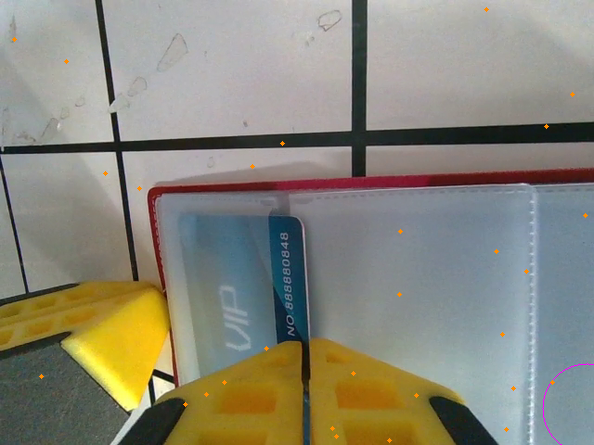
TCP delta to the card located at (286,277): left by 0.5 centimetres; up by 1.4 centimetres; forward by 1.7 centimetres
